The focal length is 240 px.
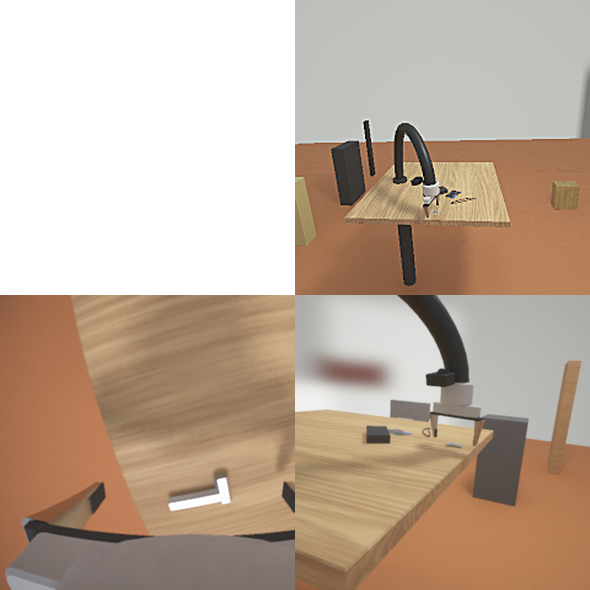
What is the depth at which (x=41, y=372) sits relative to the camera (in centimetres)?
97.8

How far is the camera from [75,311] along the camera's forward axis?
0.137m

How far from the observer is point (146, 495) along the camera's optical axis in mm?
163

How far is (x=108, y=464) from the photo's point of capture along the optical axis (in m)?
1.038

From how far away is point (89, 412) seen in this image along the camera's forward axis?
98.6 cm

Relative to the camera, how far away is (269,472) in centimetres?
14.3

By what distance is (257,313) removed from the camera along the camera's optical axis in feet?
0.383

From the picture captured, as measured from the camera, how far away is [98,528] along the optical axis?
1157 millimetres

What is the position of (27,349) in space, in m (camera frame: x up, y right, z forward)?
(0.397, -0.564, 0.964)

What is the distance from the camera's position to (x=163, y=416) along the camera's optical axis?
14.6 cm
